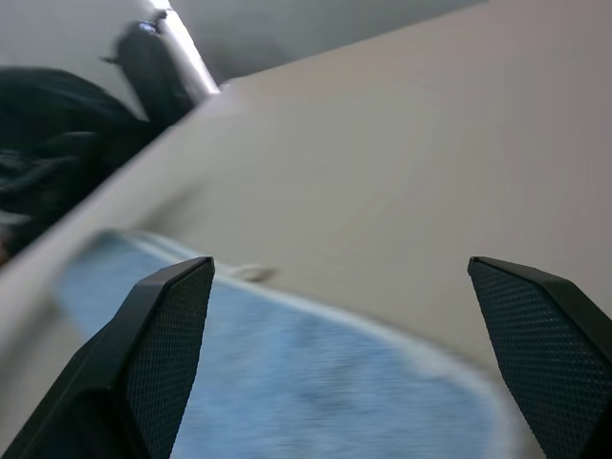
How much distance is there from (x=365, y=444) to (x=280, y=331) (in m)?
0.08

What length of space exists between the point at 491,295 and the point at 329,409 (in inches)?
4.25

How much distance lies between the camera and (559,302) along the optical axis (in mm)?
69

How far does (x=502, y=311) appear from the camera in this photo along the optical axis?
0.09 m

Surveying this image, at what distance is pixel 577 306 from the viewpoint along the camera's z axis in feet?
0.23

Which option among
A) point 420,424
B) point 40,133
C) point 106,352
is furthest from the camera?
point 40,133

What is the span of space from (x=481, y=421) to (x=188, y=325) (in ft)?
0.41

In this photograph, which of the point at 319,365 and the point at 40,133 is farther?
the point at 40,133

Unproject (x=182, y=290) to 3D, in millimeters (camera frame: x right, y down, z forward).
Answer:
(-25, 13, 81)

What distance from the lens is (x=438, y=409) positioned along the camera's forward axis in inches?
6.01

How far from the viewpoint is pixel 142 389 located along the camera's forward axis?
6.1cm

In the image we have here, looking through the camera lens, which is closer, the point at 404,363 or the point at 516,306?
the point at 516,306

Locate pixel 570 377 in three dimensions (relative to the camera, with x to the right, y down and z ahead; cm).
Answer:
(4.7, 2.6, 6.5)

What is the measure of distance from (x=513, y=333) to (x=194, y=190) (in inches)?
16.76

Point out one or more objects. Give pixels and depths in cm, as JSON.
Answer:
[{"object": "towel", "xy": [335, 382], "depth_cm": 18.0}]

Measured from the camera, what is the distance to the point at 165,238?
396mm

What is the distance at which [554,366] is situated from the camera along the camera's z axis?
0.07 m

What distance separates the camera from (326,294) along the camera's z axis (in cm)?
22.9
